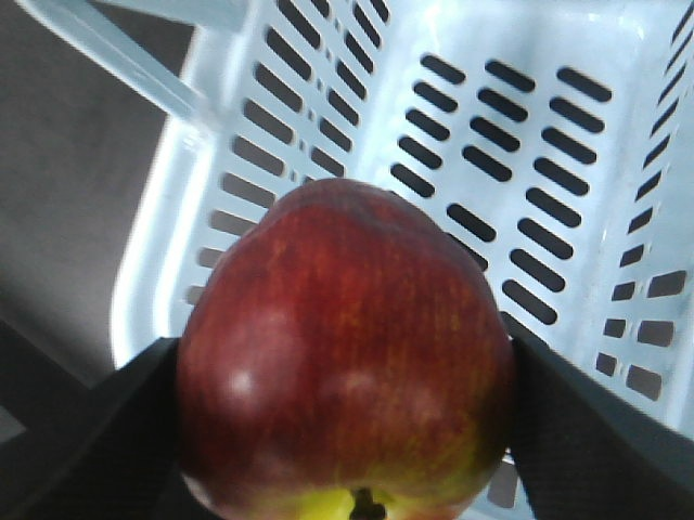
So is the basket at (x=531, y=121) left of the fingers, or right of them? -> right
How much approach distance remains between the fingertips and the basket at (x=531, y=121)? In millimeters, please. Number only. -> 217
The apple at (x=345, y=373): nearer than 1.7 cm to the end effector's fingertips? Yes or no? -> No
